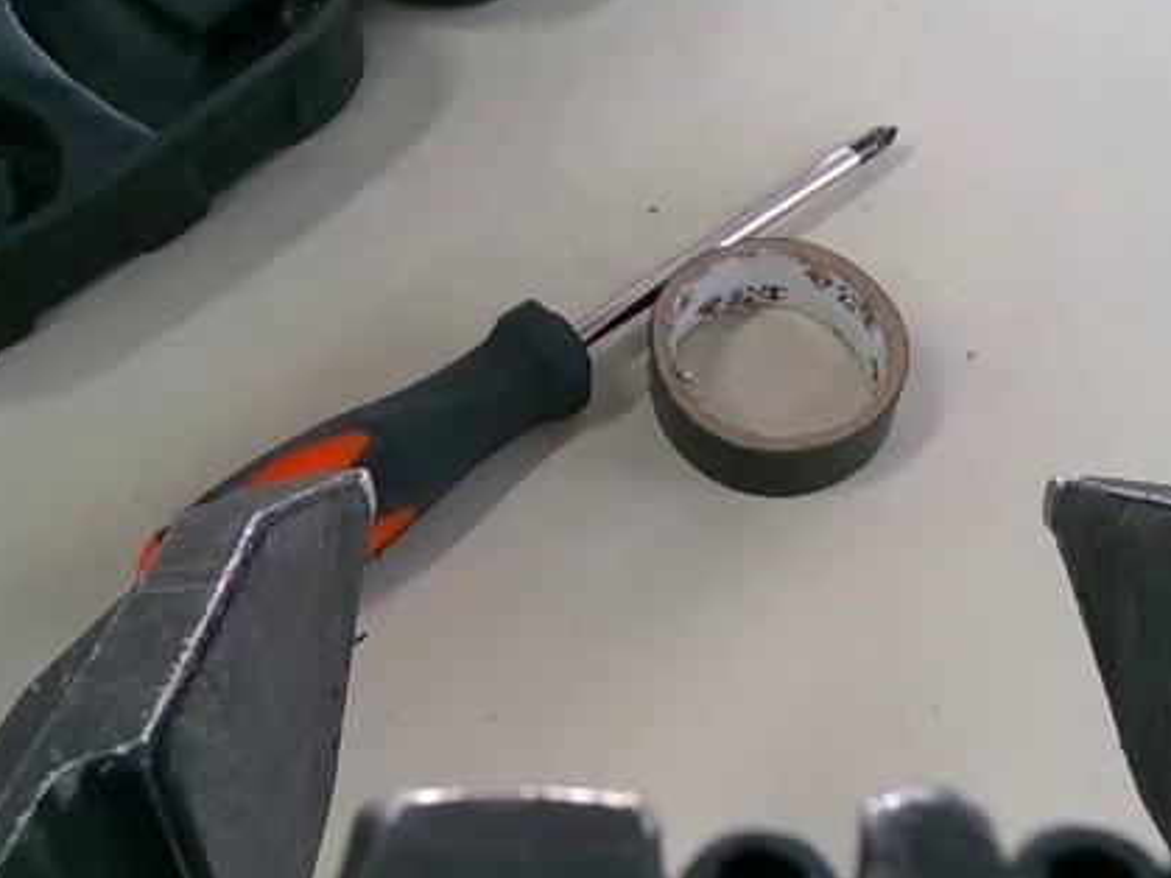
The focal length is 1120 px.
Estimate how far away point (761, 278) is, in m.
0.234
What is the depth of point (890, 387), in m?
0.212
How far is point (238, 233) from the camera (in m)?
0.245
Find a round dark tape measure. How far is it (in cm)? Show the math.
Location: (761, 272)
Opposite edges: (652, 367), (906, 367)
Span in pixels = 906 - 652 = 254 px
Actual span ~ 4.9 cm
Depth = focal length * actual span / span in pixels = 1120 * 4.9 / 254 = 21.6 cm
